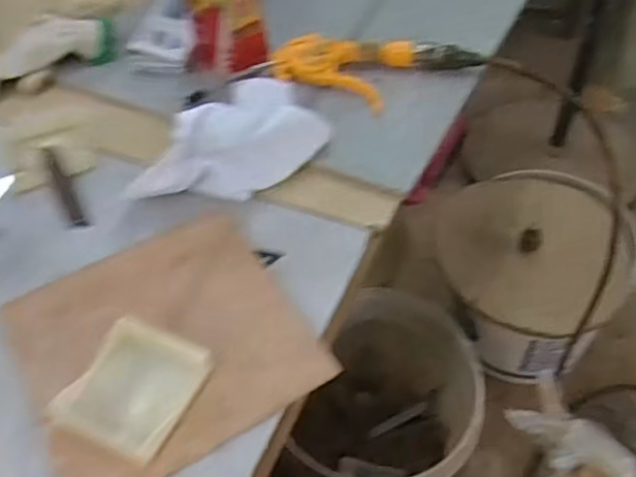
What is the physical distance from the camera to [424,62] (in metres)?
0.620

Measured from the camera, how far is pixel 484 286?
998 millimetres

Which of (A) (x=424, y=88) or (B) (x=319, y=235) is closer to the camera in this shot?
(B) (x=319, y=235)

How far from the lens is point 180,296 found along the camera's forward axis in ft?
1.543

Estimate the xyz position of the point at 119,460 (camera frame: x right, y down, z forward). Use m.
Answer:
(-0.119, 0.133, 0.384)

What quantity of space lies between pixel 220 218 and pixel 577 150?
1.224m

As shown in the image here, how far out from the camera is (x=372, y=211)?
0.517 meters

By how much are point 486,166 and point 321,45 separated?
1091 millimetres

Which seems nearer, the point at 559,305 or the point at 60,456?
the point at 60,456

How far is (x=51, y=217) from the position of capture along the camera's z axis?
52.7cm

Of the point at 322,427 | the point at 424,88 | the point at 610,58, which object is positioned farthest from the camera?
the point at 610,58

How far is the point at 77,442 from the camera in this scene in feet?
1.283

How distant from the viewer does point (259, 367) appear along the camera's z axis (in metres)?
0.430

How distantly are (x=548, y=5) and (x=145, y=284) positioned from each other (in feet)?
5.580

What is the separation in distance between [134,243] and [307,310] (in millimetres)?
156

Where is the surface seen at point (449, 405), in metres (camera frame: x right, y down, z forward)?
(0.206, 0.261, 1.003)

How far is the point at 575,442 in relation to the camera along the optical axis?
48.6 cm

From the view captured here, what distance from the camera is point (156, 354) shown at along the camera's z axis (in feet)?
1.404

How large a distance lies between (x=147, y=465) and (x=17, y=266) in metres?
0.206

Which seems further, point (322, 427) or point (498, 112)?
point (498, 112)

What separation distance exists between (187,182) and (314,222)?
107mm

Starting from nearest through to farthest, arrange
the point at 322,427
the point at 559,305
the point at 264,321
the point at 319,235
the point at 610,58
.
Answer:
1. the point at 264,321
2. the point at 319,235
3. the point at 559,305
4. the point at 322,427
5. the point at 610,58

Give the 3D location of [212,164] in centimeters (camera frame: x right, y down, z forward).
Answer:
(-8.5, -5.9, 51.5)
